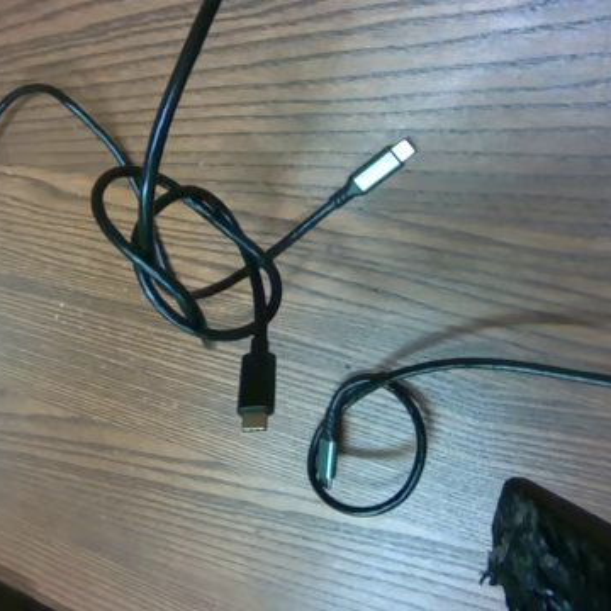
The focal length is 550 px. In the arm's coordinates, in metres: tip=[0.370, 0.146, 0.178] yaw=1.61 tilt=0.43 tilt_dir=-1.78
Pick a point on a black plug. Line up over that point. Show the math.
Black plug: at (255, 396)
Spot straight below the gripper: (396, 262)
Gap right in the picture ≈ -0.027 m
Gap up in the picture ≈ -0.024 m
Picture right, in the arm's axes = (cos(yaw), sin(yaw)) = (cos(1.61), sin(1.61)) = (-0.039, 0.999)
Picture up, in the arm's axes = (-sin(yaw), cos(yaw)) = (-0.999, -0.039)
Move = gap right · picture right + gap up · picture up = -0.027 · (-0.039, 0.999) + (-0.024) · (-0.999, -0.039) = (0.025, -0.026) m
New position = tip + move = (0.370, 0.146) + (0.025, -0.026) = (0.395, 0.120) m
Distance to move = √(0.025² + (-0.026)²) = 0.036 m
Lined up to begin with (within 0.02 m)? 0.036 ≥ 0.02, so no
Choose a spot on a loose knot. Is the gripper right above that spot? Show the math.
Loose knot: at (192, 257)
Spot straight below the gripper: (396, 262)
Gap right in the picture ≈ -0.107 m
Gap up in the picture ≈ -0.009 m
Picture right, in the arm's axes = (cos(yaw), sin(yaw)) = (cos(1.61), sin(1.61)) = (-0.039, 0.999)
Picture up, in the arm's axes = (-sin(yaw), cos(yaw)) = (-0.999, -0.039)
Move = gap right · picture right + gap up · picture up = -0.107 · (-0.039, 0.999) + (-0.009) · (-0.999, -0.039) = (0.013, -0.107) m
New position = tip + move = (0.370, 0.146) + (0.013, -0.107) = (0.383, 0.039) m
Distance to move = √(0.013² + (-0.107)²) = 0.108 m
Lined up (within 0.02 m)? 0.108 ≥ 0.02, so no
